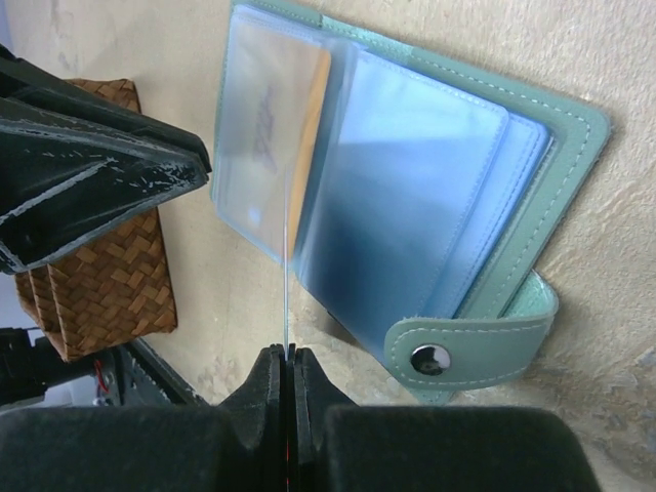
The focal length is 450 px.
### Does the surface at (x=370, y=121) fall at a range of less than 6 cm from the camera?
nope

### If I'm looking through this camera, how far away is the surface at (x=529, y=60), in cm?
11.6 cm or so.

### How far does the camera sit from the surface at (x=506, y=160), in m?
Its depth is about 0.118 m.

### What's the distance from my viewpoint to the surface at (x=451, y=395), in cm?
Close to 15.4 cm.

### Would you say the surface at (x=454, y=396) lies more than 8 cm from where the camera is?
yep

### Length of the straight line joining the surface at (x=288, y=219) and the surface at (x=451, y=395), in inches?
Around 3.6 in, point to point.

